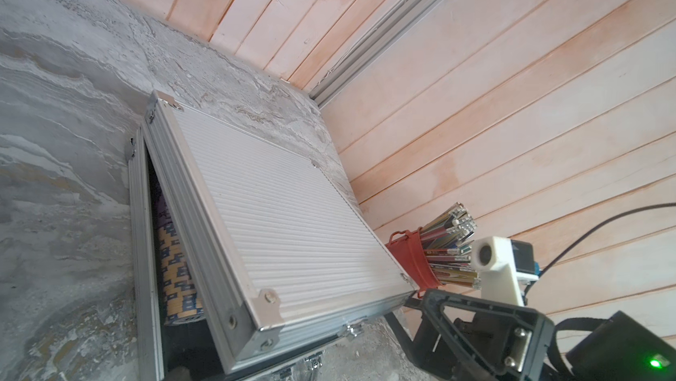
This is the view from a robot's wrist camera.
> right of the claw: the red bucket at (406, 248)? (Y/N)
Y
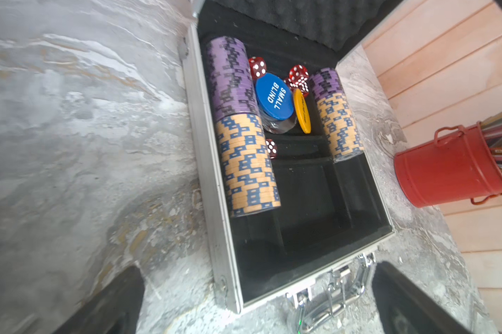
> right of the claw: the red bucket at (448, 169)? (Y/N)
Y
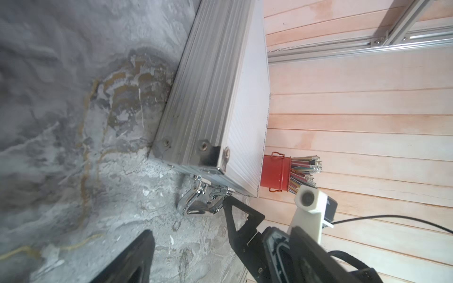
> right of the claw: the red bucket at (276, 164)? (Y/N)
Y
